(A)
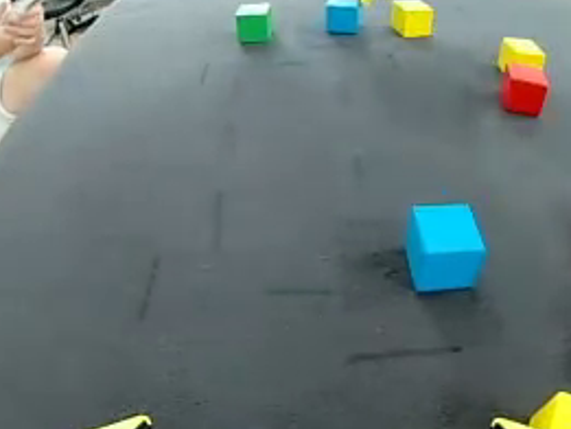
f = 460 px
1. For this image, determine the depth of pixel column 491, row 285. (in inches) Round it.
About 9 inches from the camera.
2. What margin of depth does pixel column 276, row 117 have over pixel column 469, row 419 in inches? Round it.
Around 6 inches, I think.
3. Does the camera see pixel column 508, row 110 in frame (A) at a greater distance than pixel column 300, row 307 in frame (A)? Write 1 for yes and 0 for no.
1
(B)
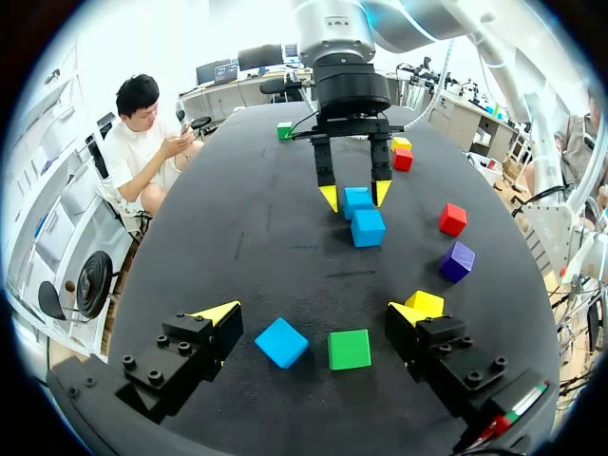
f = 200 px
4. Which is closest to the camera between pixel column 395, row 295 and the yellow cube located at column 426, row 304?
the yellow cube located at column 426, row 304
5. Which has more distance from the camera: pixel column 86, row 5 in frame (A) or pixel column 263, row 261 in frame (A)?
Pixel column 86, row 5 in frame (A) is the more distant one.
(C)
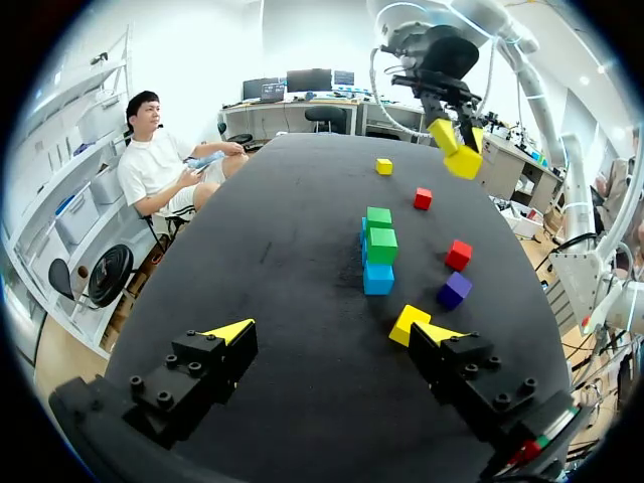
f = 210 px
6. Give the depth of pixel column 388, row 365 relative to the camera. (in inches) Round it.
Approximately 7 inches.
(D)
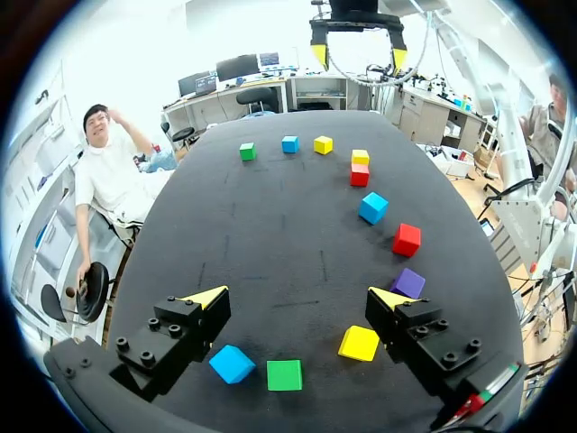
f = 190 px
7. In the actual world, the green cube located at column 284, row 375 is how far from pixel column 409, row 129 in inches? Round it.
87 inches
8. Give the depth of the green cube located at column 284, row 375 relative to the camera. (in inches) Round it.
I'd say 5 inches.
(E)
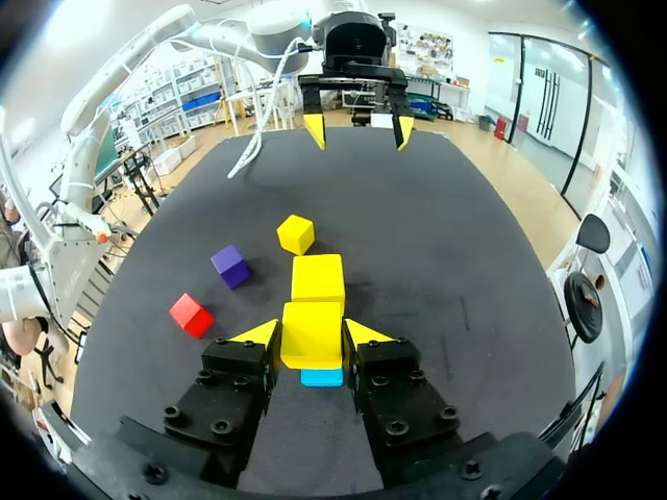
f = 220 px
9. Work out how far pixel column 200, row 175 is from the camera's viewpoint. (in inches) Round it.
Looks like 17 inches.
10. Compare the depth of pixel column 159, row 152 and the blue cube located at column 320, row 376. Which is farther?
Pixel column 159, row 152 is further away.
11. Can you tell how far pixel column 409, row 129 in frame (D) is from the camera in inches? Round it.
Somewhere near 63 inches.
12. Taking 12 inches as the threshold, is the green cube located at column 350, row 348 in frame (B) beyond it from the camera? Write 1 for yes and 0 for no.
0
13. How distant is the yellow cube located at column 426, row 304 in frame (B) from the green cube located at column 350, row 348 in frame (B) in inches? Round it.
About 3 inches, straight-line.
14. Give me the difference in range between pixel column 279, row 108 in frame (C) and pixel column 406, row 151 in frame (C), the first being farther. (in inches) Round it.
That's about 70 inches.
